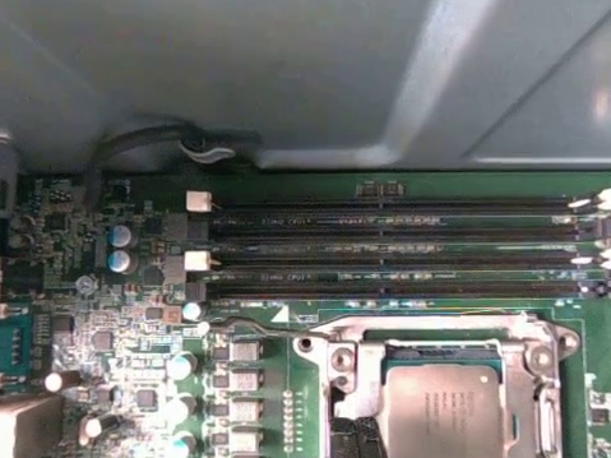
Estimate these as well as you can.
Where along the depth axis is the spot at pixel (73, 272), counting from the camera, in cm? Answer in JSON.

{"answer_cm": 19.0}

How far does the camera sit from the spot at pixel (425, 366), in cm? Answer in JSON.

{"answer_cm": 17.2}

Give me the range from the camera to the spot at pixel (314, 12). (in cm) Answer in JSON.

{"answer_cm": 9.3}

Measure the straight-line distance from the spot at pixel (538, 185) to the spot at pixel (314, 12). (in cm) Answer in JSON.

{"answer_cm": 12.7}

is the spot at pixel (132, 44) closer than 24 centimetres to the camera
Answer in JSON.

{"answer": true}

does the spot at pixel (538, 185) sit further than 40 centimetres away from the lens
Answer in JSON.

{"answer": false}

